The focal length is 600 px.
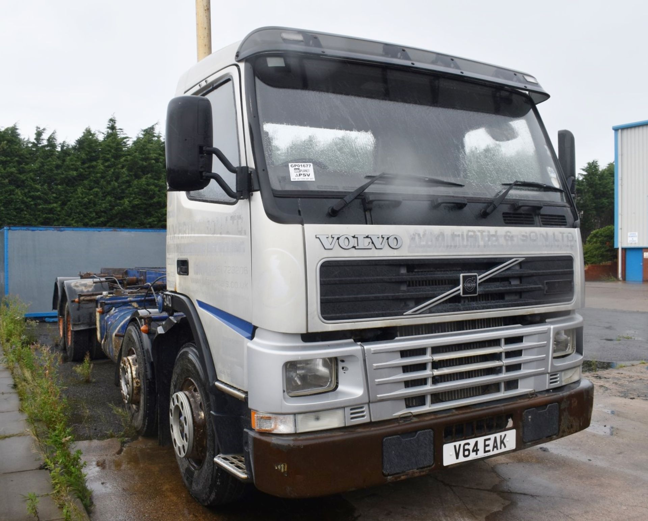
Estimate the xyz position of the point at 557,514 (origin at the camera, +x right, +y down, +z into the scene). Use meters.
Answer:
(1.37, 1.49, 3.55)

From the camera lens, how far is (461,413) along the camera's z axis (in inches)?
122

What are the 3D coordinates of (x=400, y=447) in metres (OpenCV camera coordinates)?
(0.37, 0.90, 2.92)

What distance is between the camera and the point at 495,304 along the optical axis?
11.0 ft

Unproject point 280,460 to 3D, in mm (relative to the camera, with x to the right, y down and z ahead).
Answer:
(-196, 911, 2748)

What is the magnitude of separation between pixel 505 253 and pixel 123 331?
13.1ft

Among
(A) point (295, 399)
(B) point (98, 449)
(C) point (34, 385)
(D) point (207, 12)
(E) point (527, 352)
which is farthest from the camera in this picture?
(D) point (207, 12)

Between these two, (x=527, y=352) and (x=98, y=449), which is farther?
(x=98, y=449)

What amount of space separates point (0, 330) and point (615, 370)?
371 inches

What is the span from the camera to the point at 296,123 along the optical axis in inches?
125

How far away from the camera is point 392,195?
312cm

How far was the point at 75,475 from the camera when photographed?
363 centimetres

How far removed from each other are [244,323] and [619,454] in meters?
3.22

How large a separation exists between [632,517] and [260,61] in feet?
10.9

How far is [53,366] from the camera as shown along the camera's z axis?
7.71 meters

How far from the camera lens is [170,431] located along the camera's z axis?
4070 mm

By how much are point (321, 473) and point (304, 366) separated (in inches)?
19.3

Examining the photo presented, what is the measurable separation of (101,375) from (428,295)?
221 inches

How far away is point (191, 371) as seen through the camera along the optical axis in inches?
143

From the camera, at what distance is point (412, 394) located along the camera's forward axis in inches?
118

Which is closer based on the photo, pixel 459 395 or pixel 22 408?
pixel 459 395

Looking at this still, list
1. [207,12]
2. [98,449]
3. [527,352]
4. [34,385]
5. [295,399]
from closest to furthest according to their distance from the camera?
[295,399]
[527,352]
[98,449]
[34,385]
[207,12]

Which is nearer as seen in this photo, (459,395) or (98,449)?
(459,395)
